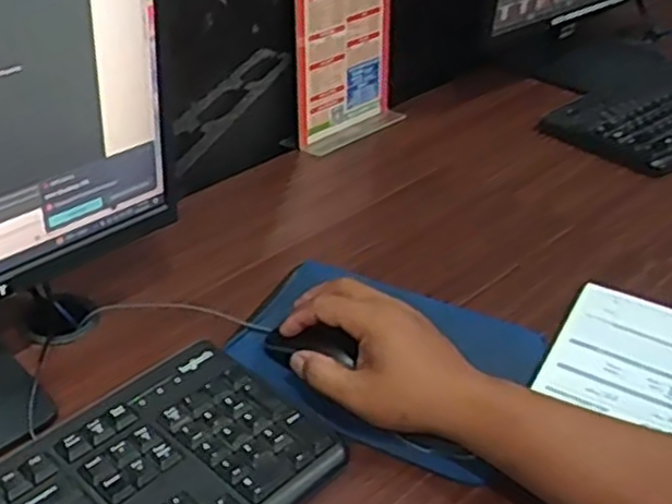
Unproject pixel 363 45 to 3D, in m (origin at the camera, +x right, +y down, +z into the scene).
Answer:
(0.028, -0.231, 0.930)

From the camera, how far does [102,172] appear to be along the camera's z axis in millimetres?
558

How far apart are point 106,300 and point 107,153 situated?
0.15 meters

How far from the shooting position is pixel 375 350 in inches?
21.03

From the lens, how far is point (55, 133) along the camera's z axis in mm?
519

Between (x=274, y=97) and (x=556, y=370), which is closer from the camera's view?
(x=556, y=370)

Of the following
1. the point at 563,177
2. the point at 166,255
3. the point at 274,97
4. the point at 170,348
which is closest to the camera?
the point at 170,348

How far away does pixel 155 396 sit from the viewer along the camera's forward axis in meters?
0.54

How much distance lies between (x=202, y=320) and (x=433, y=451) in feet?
0.71

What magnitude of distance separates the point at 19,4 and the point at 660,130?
0.75 meters

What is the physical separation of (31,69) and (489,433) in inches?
14.35

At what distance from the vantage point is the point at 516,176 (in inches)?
38.62

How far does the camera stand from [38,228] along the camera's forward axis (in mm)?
534

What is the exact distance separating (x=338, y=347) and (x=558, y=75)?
68.9cm

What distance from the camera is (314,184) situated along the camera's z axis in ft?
2.93

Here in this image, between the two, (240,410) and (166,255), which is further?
(166,255)

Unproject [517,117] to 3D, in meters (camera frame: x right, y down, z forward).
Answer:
(0.210, -0.158, 1.000)

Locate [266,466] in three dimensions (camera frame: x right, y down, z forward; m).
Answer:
(-0.044, 0.136, 0.499)

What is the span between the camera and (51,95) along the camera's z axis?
50.5cm

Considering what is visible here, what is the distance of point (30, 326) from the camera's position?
617mm

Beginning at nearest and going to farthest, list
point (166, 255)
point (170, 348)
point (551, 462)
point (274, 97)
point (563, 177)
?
point (551, 462), point (170, 348), point (166, 255), point (274, 97), point (563, 177)

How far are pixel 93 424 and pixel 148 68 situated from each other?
24.9 cm

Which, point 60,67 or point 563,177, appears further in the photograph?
point 563,177
